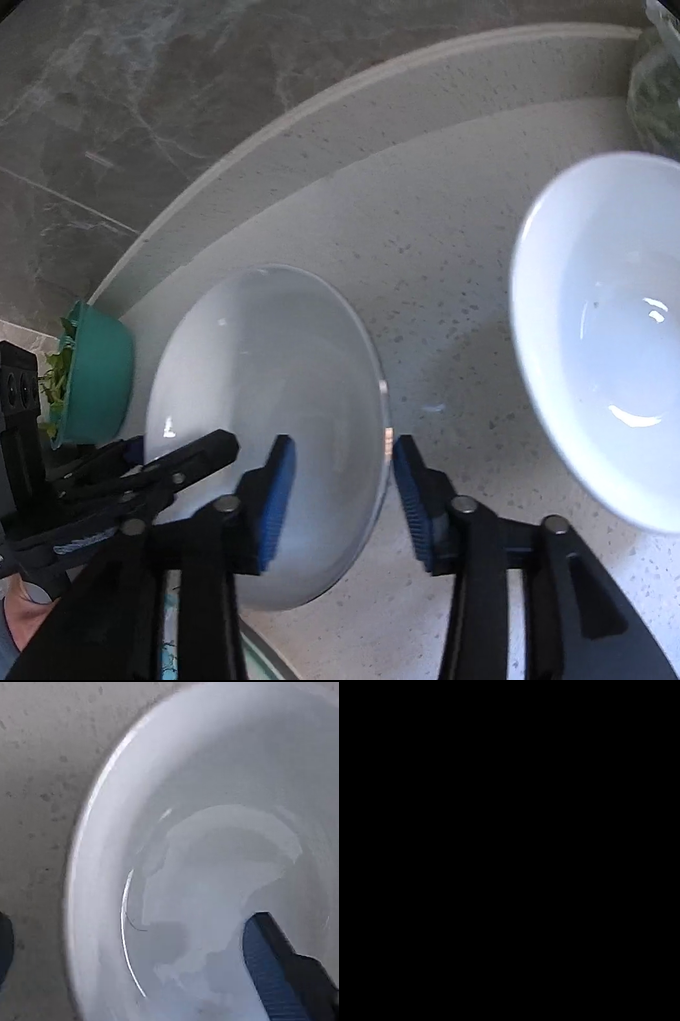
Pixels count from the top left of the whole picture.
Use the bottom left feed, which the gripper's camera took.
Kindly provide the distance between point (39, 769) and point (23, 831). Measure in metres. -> 0.029 m.
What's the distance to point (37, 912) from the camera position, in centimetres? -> 15.5 cm.
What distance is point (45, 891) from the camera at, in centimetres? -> 15.8 cm.
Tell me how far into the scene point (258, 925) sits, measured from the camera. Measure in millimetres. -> 109 mm.
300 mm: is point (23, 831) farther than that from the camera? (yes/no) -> No.
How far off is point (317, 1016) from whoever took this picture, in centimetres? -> 7.4 cm.
